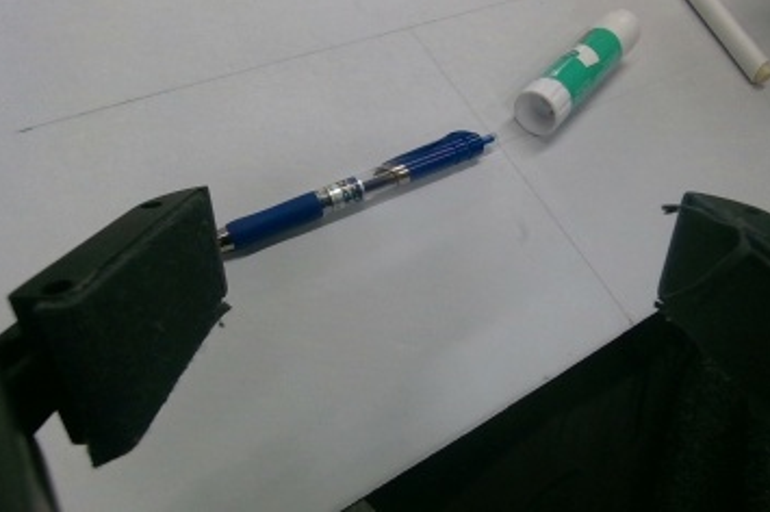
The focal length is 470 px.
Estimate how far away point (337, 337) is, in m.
0.183
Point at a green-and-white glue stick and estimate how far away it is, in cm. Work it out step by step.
Location: (571, 79)
Endpoints: (565, 57), (595, 88)
Size in pixels = √((595 − 565)² + (88 − 57)²) = 43 px
Physical size ≈ 2.3 cm
Distance from the camera = focal length × physical size / size in pixels = 470 × 2.3 / 43 = 25.1 cm
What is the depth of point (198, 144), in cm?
21.2
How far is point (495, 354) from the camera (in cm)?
19.0
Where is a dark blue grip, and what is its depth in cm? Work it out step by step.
Location: (252, 228)
Endpoints: (229, 237), (319, 204)
Size in pixels = √((319 − 229)² + (237 − 204)²) = 96 px
Physical size ≈ 3.8 cm
Distance from the camera = focal length × physical size / size in pixels = 470 × 3.8 / 96 = 18.6 cm
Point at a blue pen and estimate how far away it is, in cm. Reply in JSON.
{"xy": [458, 148], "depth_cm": 22.4}
